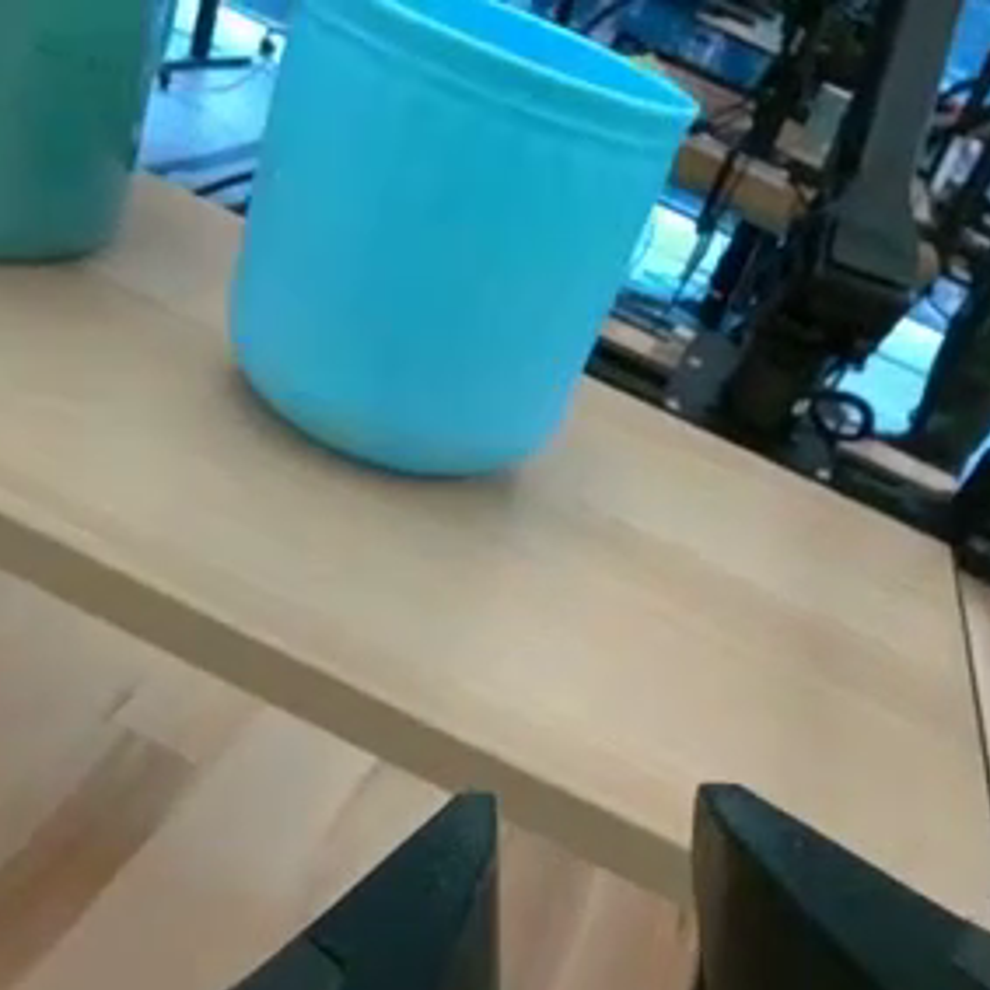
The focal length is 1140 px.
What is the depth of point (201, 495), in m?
0.227
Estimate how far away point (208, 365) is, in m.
0.275
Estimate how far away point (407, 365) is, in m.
0.242
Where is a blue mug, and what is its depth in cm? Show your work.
Position in the image: (449, 229)
Edge pixels: (258, 164), (610, 301)
Size in pixels = √((610 − 258)² + (301 − 164)²) = 378 px
Physical size ≈ 8.1 cm
Depth = focal length × physical size ÷ size in pixels = 1140 × 8.1 ÷ 378 = 24.4 cm
